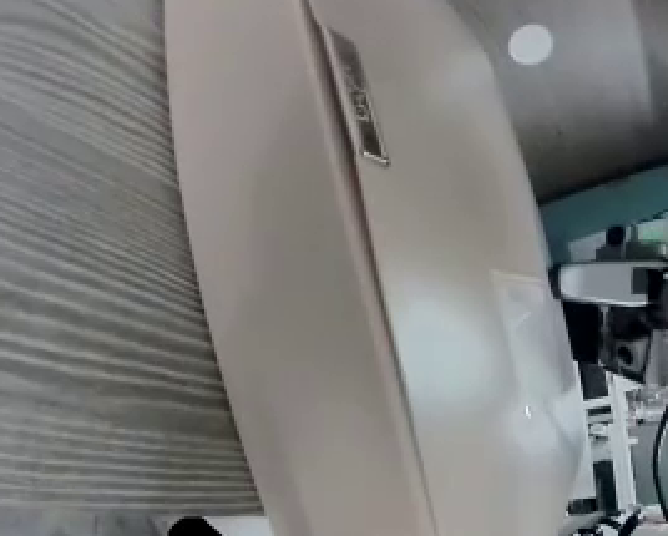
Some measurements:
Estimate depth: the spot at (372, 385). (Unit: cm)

Somewhere near 6.9 centimetres.

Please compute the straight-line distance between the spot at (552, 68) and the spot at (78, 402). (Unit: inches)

It's about 20.8 inches.

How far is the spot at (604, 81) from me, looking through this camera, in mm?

The camera is 401 millimetres from the spot at (604, 81).

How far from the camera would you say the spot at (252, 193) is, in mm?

Somewhere near 95 millimetres.

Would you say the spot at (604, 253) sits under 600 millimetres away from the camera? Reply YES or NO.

YES

